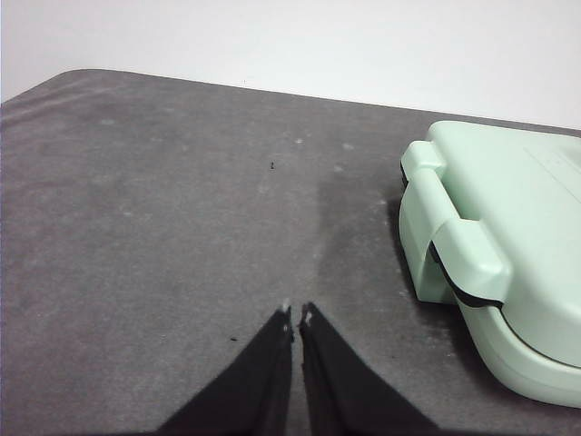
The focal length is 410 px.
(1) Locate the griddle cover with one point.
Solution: (507, 236)
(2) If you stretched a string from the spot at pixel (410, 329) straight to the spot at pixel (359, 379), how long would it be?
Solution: about 215 mm
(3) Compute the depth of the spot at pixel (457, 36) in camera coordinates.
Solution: about 640 mm
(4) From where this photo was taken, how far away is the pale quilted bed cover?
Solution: no pale quilted bed cover in this image
